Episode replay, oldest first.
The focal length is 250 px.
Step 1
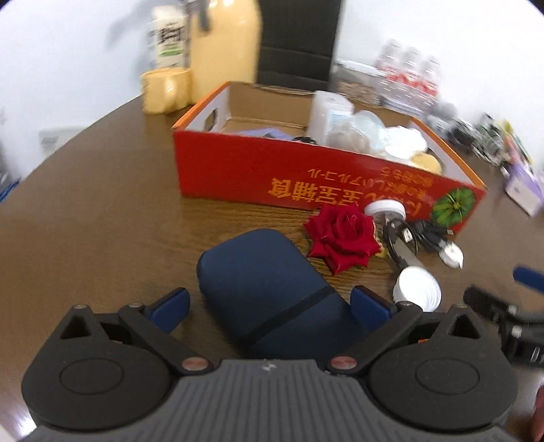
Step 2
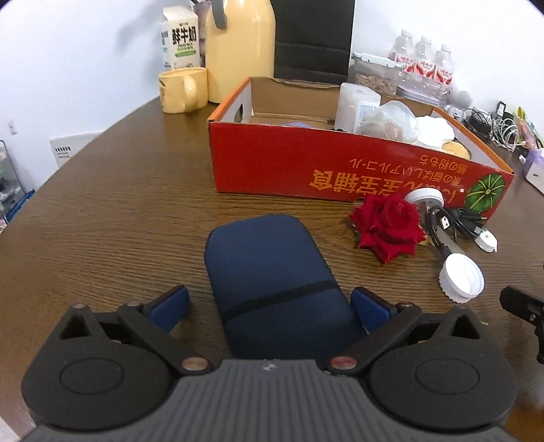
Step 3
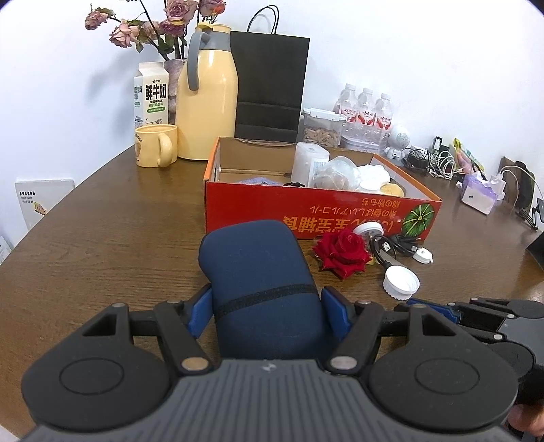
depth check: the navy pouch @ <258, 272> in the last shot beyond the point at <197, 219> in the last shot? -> No.
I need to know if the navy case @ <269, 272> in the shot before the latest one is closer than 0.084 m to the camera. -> No.
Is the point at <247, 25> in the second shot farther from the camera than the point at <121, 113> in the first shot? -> No.
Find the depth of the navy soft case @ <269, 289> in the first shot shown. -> 0.142 m.
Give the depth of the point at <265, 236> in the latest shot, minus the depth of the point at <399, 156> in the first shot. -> -0.078 m.
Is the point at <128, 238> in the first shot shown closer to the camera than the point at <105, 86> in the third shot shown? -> Yes.
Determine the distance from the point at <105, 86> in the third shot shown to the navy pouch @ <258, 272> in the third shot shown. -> 0.877 m.
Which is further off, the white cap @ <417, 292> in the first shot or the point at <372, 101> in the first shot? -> The point at <372, 101> in the first shot.
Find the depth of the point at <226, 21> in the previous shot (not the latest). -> 0.332 m.
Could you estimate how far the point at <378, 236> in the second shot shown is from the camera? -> 0.183 m.
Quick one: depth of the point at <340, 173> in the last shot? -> 0.338 m.
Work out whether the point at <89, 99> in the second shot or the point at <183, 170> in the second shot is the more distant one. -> The point at <89, 99> in the second shot.
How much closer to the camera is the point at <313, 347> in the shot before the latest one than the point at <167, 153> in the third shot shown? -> 0.328 m.
